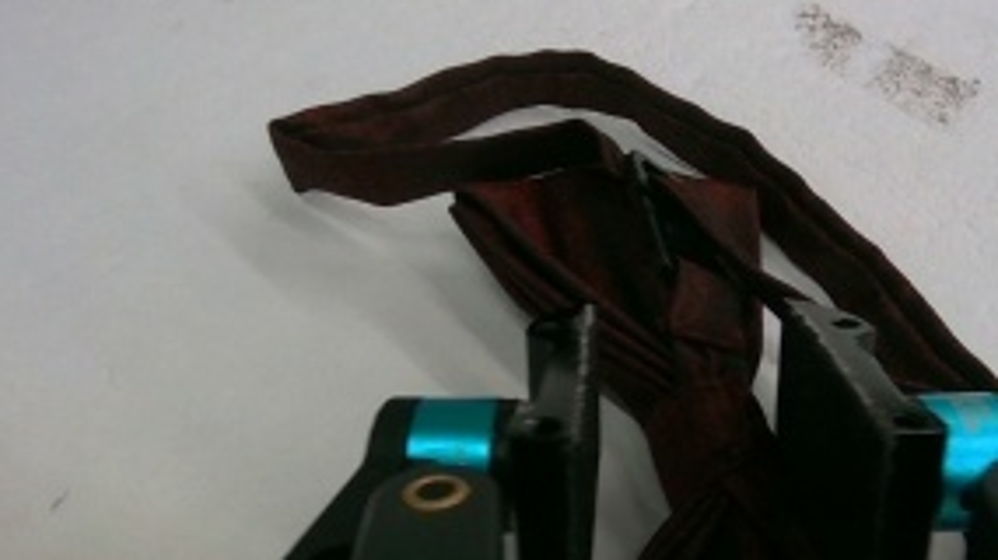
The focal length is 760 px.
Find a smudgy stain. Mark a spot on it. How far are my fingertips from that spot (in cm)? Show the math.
Where the fingertips would meet: at (672, 383), depth ≈ 11.2 cm
Smudgy stain: at (919, 85), depth ≈ 18.8 cm
Ahead = object depth - fingertip depth = 18.8 - 11.2 = 7.6 cm
Right of the fingertips ≈ 6.7 cm
Down from the fingertips ≈ -6.9 cm
Distance = √(ahead² + right² + down²) = √(7.6² + 6.7² + (-6.9)²) = 12.3 cm
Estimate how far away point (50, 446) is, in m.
0.116
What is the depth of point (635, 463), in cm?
10.4
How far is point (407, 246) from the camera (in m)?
0.139
